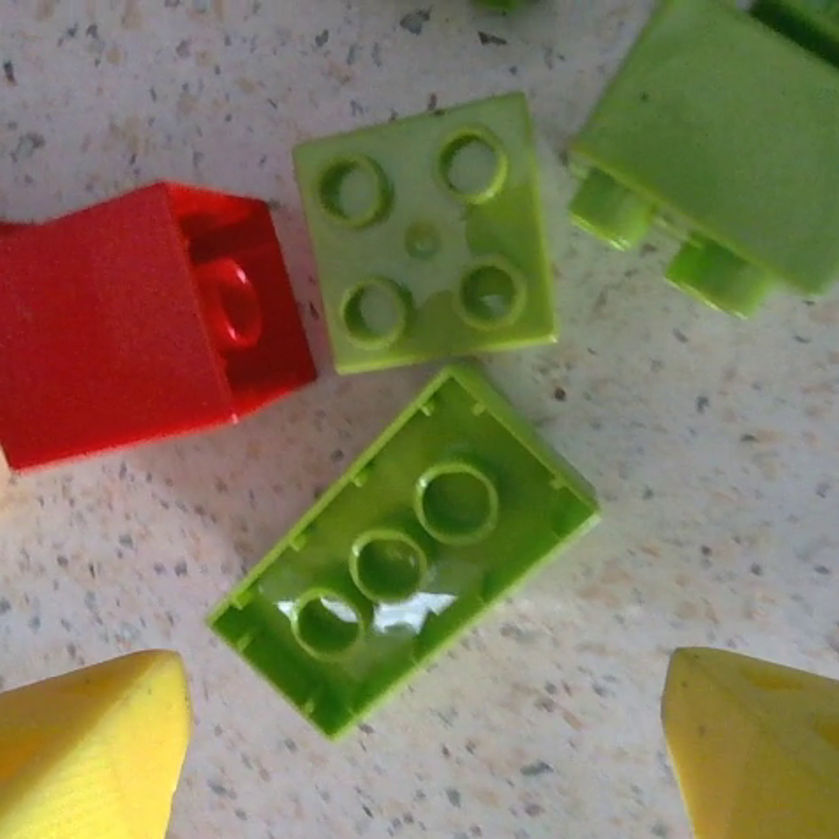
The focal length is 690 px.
In the wrist camera view, aligning the jaws with the red brick takes a move of 41 mm left and 44 mm up.
For the tool tip to get to the upside-down lime green lego, move it 2 mm left, 6 mm up and 24 mm forward.
To be level with the red brick, the gripper must still advance 19 mm.
